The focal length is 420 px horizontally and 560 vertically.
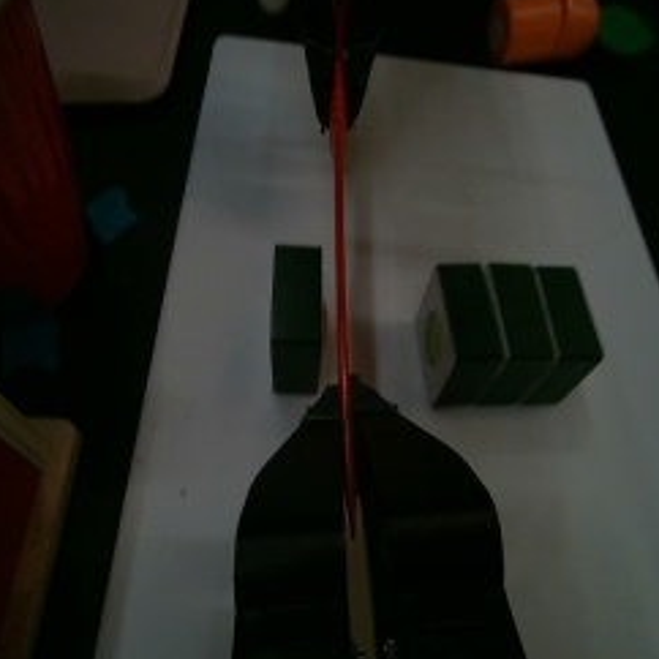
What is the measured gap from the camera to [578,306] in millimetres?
166

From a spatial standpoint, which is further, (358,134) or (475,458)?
(358,134)

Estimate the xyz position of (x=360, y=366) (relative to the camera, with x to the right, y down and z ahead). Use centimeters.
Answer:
(1.4, 1.2, 18.9)

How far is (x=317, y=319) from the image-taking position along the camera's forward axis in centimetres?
15.4

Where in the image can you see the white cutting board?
(597, 202)

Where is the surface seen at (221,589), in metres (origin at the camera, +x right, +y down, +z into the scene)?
(-0.038, 0.069, 0.146)

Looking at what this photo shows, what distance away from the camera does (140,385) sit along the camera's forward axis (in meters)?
0.176

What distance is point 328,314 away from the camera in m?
0.196

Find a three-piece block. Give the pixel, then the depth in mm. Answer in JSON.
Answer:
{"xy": [510, 339], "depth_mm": 157}

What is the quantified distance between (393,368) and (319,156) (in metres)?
0.102

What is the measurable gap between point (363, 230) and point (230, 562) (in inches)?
5.31

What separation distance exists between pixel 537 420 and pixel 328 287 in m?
0.105

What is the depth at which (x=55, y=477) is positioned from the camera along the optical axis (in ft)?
0.502

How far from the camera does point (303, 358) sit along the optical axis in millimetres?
157

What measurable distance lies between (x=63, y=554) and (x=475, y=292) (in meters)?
0.169

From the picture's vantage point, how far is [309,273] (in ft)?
0.531

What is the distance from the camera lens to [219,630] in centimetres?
14.1
